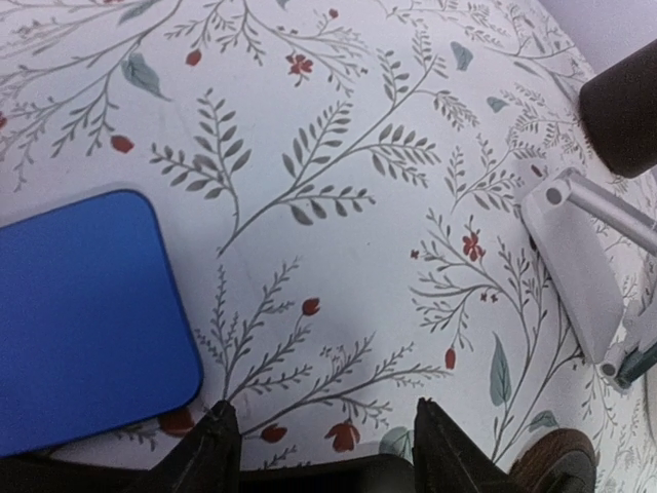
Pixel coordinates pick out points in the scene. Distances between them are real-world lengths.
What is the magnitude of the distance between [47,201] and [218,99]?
0.248 ft

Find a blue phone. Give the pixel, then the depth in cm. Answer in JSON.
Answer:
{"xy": [82, 318], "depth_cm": 8.5}

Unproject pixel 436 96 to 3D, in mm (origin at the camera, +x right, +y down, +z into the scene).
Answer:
(59, -78, 170)

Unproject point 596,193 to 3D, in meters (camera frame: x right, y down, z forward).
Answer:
(0.140, -0.025, 0.143)

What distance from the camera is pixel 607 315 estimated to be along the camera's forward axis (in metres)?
0.163

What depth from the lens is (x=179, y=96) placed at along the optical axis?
12.2cm

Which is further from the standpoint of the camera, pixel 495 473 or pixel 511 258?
pixel 511 258

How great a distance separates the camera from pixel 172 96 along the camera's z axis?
4.76 inches

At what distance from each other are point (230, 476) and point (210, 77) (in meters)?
0.144

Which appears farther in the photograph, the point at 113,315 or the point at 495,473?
the point at 113,315

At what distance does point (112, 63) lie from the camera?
0.115m

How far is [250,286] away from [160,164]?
5.4cm

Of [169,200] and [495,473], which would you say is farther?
[169,200]

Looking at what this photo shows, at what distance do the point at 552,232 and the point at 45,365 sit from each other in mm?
227

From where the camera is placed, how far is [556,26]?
0.306 m

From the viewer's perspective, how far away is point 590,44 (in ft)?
1.015

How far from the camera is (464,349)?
0.433ft

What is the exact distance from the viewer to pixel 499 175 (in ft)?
0.555
